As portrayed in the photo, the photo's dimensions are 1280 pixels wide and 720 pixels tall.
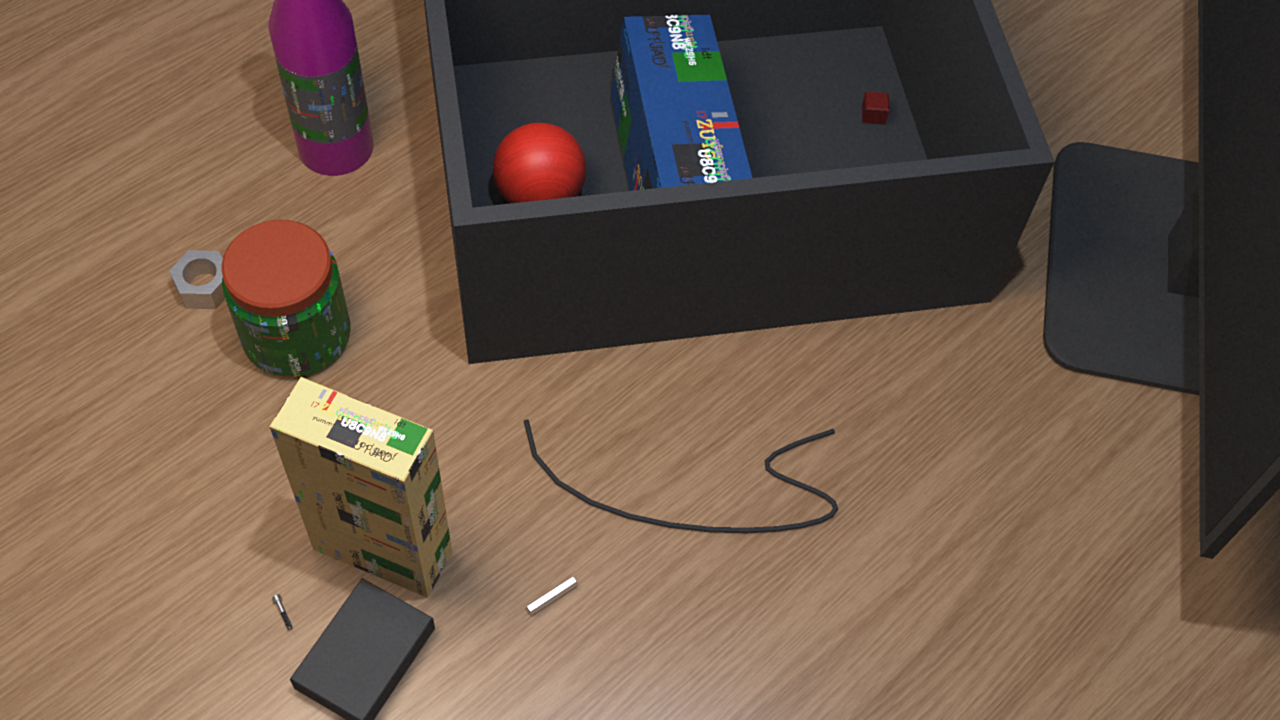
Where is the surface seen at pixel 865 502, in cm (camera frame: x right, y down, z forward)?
(15.8, 10.0, 102.9)

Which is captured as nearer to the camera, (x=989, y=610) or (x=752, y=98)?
(x=989, y=610)

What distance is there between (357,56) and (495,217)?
0.757ft

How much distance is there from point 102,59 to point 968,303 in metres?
0.728

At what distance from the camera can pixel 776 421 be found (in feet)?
3.476

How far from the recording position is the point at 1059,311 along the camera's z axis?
1109 millimetres

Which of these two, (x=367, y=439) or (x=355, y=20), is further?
(x=355, y=20)

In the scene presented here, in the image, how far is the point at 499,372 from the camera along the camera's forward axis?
1.070m

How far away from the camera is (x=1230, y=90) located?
40.50 inches

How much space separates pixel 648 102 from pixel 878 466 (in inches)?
12.39

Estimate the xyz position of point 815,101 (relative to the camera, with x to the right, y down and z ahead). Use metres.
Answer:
(0.145, -0.214, 1.215)

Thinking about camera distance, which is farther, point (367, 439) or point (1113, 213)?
point (1113, 213)

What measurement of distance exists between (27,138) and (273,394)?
0.318 metres

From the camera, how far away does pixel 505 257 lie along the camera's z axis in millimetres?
965

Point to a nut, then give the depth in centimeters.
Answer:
(193, 269), 109.2 centimeters

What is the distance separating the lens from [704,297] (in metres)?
1.048

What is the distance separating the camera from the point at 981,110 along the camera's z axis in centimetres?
106.0

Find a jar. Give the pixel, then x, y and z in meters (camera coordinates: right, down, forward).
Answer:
(285, 298), at (-0.238, -0.041, 0.983)

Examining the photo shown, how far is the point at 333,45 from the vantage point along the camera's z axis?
3.415 feet
